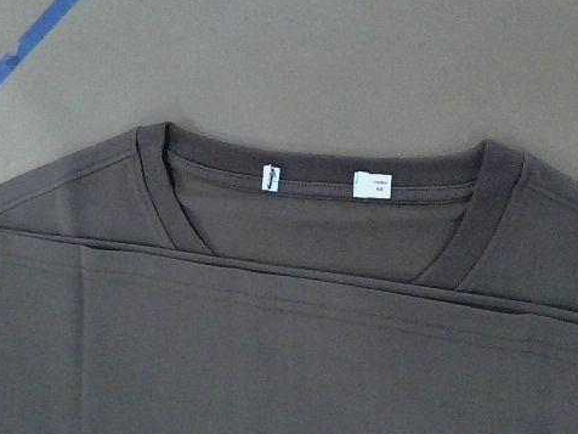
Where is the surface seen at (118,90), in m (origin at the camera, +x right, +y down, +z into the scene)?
(-0.095, -0.070, 0.312)

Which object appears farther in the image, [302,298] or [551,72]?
[302,298]

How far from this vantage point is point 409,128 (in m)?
0.279

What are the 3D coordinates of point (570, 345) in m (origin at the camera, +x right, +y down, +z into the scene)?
(0.140, 0.064, 0.281)

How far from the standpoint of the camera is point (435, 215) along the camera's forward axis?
285mm

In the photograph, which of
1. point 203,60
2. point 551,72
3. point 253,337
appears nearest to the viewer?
point 551,72

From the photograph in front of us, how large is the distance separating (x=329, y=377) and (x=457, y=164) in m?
0.136

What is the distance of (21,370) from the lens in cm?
37.2

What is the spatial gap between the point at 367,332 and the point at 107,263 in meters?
0.158

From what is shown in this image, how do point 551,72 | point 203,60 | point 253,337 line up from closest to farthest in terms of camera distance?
point 551,72, point 203,60, point 253,337

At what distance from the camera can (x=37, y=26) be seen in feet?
1.033

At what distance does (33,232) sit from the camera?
34.8cm

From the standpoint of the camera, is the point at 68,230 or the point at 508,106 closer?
the point at 508,106

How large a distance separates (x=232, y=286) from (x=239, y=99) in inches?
4.12

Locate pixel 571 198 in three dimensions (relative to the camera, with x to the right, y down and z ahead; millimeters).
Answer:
(135, -9, 266)

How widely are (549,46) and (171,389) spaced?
0.279m

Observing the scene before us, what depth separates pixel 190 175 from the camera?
1.028ft

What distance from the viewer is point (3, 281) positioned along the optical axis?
361mm

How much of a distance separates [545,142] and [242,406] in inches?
8.68

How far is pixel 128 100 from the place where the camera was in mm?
311

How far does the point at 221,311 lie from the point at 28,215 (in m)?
0.134

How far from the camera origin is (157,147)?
1.029 feet
